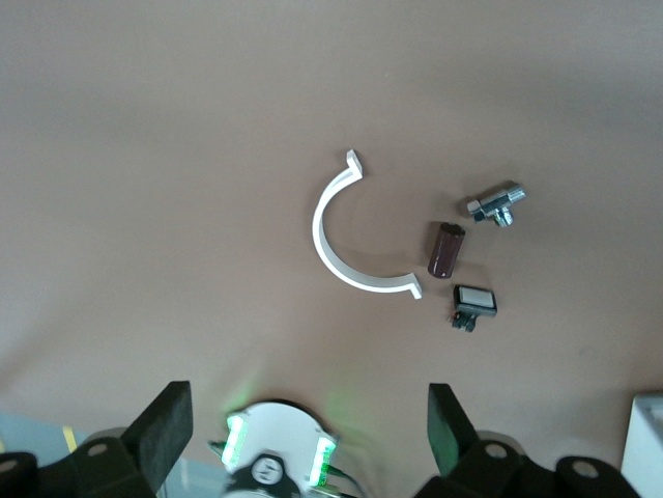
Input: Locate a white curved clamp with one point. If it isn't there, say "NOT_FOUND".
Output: column 324, row 250
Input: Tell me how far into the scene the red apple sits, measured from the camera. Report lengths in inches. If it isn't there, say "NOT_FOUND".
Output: NOT_FOUND
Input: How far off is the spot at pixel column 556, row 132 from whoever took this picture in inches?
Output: 16 in
